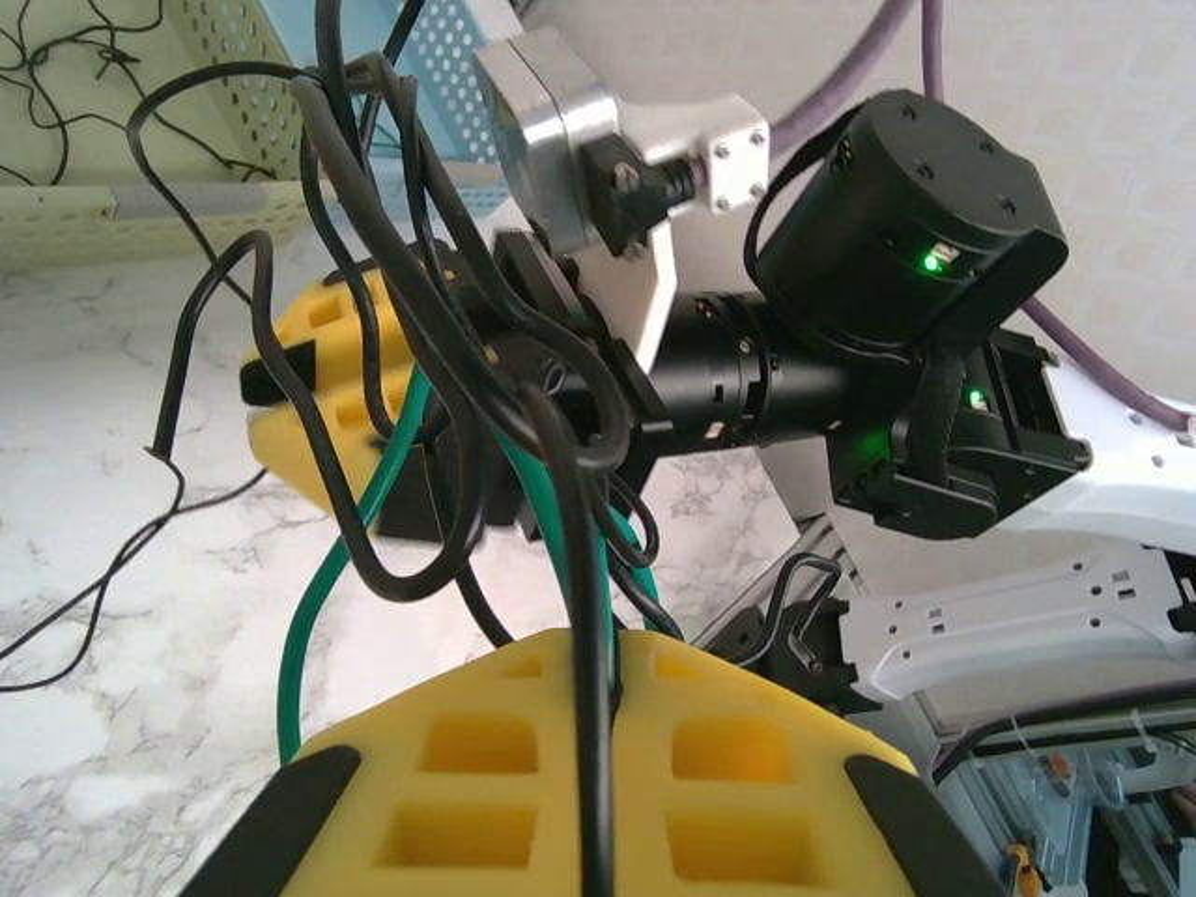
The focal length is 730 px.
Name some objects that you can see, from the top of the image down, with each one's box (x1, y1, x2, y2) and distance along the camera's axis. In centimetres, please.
1. blue plastic basket: [262, 0, 518, 221], 64.2 cm
2. light green plastic basket: [0, 0, 308, 271], 35.0 cm

